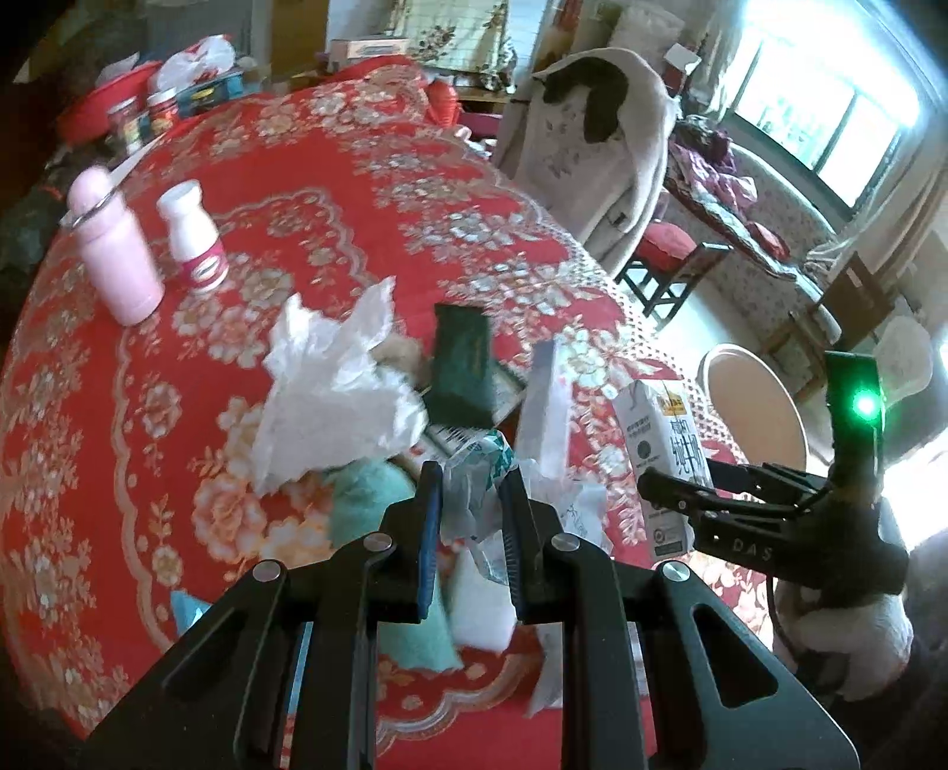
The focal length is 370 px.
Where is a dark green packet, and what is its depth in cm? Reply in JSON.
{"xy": [459, 399], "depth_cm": 21.7}
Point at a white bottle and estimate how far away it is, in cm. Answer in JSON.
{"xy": [195, 244], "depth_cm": 24.5}
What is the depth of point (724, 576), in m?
0.23
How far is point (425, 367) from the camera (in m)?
0.24
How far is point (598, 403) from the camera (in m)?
0.30
